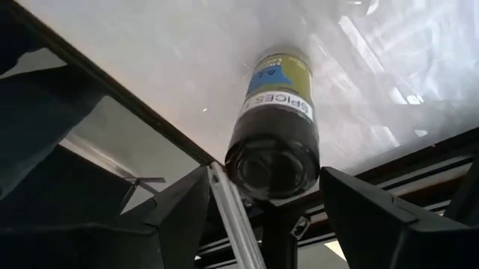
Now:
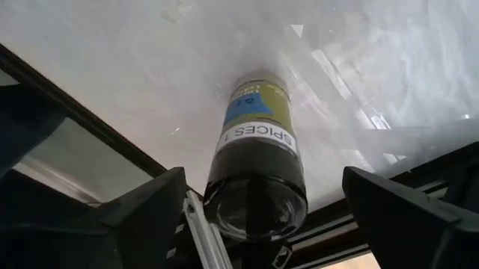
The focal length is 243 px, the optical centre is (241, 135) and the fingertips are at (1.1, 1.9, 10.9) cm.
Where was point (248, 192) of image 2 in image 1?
[264, 152]
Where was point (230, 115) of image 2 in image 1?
[252, 86]
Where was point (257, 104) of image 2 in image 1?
[277, 76]
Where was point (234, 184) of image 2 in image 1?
[252, 144]
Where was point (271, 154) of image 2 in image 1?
[287, 119]
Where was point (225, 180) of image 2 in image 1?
[244, 140]
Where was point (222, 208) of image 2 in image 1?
[242, 166]
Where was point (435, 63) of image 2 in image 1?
[467, 33]
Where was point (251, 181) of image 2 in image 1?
[267, 142]
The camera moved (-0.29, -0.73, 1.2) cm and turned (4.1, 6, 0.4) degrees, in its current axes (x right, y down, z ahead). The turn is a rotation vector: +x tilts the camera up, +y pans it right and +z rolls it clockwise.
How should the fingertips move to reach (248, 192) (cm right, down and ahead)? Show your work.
Same point in image 1: (264, 152)
Lens distortion: small
With the camera's turn undone = (264, 152) rotated by (-4.1, -6, -0.4) degrees = (239, 169)
Parallax in y = 169 - 192 = -23 px
Pixels from centre = 169 - 135 = 34 px
Depth = (focal length × move down - pixels from centre × move ahead) / parallax = (243 × (-0.73) - 34 × 1.2) / (-23) = (-177.39 - 40.8) / (-23) = -218.19 / (-23) = 9.5 cm
Right of the camera = (x - centre x) × depth / focal length = (248 - 241) × 9.5 / 243 = 0.3 cm
Down from the camera = (y - centre y) × depth / focal length = (192 - 135) × 9.5 / 243 = 2.2 cm
Offset = (right, down, depth) - fingertips = (0.3, 2.2, 9.5) - (1.1, 1.9, 10.9) = (-0.8, 0.3, -1.4) cm
If I closed now, would that point be between the fingertips? yes
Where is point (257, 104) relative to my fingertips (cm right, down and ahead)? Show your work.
Same point in image 1: (277, 76)
Lens distortion: small
With the camera's turn undone = (277, 76) rotated by (-4.1, -6, -0.4) degrees = (251, 94)
Parallax in y = 94 - 104 = -10 px
Pixels from centre = 94 - 135 = -41 px
Depth = (focal length × move down - pixels from centre × move ahead) / parallax = (243 × (-0.73) - (-41) × 1.2) / (-10) = (-177.39 - (-49.2)) / (-10) = -128.19 / (-10) = 12.8 cm
Right of the camera = (x - centre x) × depth / focal length = (257 - 241) × 12.8 / 243 = 0.8 cm
Down from the camera = (y - centre y) × depth / focal length = (104 - 135) × 12.8 / 243 = -1.6 cm
Offset = (right, down, depth) - fingertips = (0.8, -1.6, 12.8) - (1.1, 1.9, 10.9) = (-0.3, -3.5, 1.9) cm
If I closed now, would that point be between the fingertips? no
